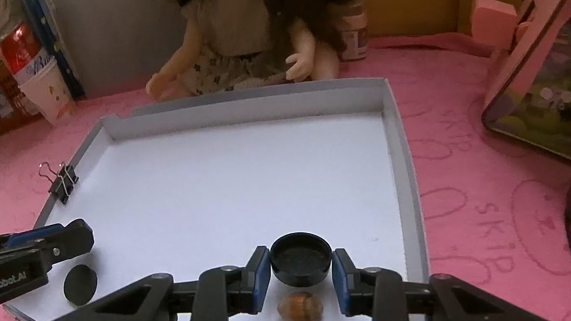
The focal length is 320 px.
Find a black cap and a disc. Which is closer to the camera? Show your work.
Black cap: pixel (301, 257), depth ≈ 16.6 cm
Disc: pixel (80, 284), depth ≈ 19.2 cm
Comparison: 16.6 < 19.2
Closer: black cap
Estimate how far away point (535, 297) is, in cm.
14.5
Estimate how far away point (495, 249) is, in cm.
17.3
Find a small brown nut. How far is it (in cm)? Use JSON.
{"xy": [301, 308], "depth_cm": 15.8}
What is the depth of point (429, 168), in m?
0.224
